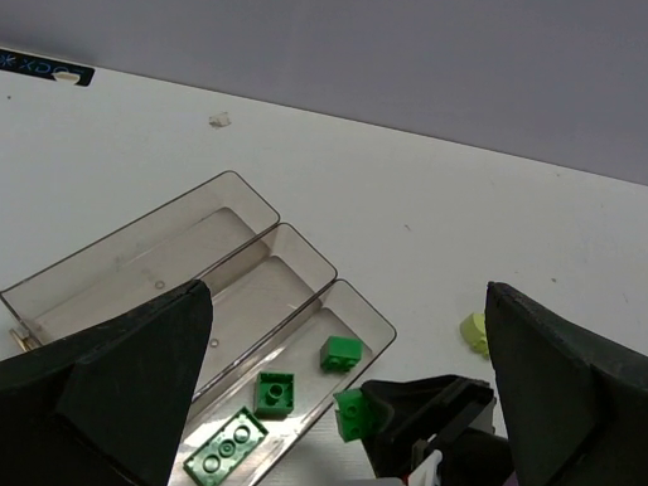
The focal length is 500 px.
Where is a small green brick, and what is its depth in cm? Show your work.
Position in the image: (341, 353)
Endpoints: (320, 352), (360, 356)
Apparent size = √((360 - 320)² + (356 - 352)²) = 40 px
True size ≈ 3.8 cm
Depth = focal length × true size / apparent size = 500 × 3.8 / 40 = 47.5 cm
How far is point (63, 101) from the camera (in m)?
0.557
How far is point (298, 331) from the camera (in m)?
0.489
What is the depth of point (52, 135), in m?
0.528
